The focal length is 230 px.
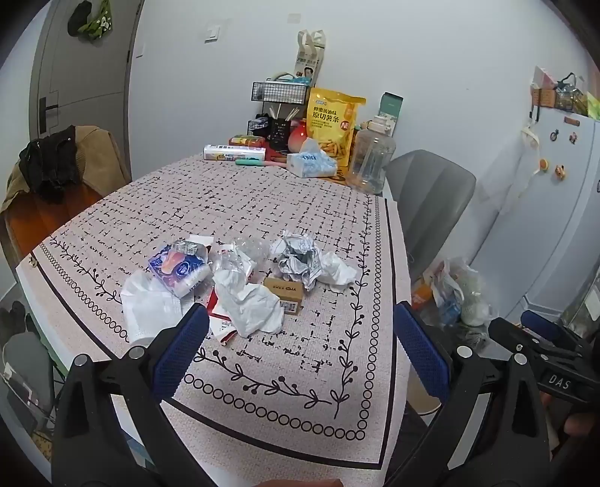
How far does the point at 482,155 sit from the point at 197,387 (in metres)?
1.327

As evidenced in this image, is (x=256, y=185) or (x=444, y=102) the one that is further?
(x=444, y=102)

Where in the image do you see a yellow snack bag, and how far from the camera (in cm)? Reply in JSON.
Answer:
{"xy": [332, 120], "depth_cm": 74.0}

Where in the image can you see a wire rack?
[279,92]

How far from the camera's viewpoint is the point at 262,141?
751 mm

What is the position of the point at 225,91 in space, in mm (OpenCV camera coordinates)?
(-409, -824, 1041)

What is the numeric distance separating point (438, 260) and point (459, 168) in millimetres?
647

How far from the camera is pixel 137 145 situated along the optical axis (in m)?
1.381

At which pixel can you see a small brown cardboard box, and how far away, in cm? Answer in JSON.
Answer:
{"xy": [285, 295], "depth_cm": 25.1}

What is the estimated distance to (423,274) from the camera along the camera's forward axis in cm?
113.6

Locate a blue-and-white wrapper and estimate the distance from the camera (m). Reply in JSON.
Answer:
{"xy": [179, 268], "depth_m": 0.243}

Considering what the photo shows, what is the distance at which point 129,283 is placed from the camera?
211mm

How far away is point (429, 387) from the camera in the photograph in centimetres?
6.3

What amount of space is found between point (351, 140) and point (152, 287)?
0.802 meters

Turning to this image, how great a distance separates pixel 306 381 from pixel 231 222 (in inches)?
11.84

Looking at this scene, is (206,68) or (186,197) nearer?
(186,197)

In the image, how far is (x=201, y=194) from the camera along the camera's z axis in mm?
476

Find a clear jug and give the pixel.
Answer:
(370, 157)

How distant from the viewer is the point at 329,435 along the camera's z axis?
0.502ft

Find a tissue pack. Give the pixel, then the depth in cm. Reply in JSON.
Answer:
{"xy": [311, 163], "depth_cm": 64.0}

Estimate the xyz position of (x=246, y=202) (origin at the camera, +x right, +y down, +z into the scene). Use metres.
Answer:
(-0.114, -0.080, 0.481)

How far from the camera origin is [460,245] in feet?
3.622

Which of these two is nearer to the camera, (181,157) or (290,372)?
(290,372)
